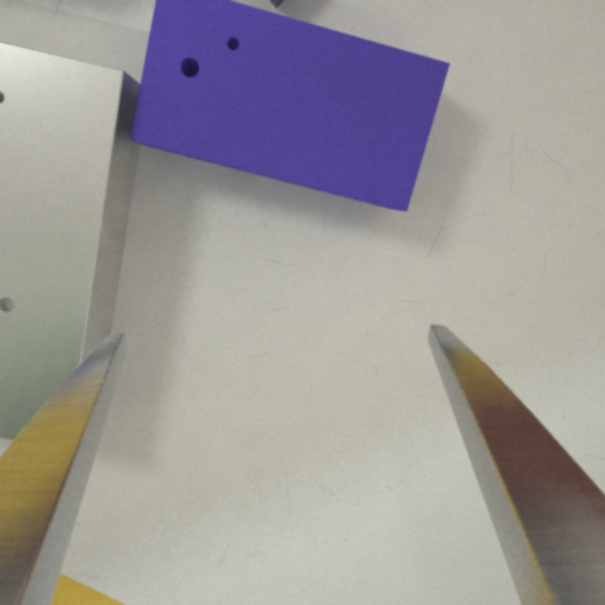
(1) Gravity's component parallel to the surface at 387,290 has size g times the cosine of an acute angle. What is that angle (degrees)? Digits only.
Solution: 90
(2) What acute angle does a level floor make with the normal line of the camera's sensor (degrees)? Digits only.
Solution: 77
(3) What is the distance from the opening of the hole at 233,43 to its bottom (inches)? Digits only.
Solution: 0.2
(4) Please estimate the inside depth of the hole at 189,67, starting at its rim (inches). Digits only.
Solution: 0.4
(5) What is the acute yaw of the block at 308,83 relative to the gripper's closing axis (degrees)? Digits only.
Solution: 15
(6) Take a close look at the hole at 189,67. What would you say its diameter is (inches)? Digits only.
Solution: 0.3
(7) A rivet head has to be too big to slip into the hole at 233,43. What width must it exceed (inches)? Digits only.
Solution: 0.2
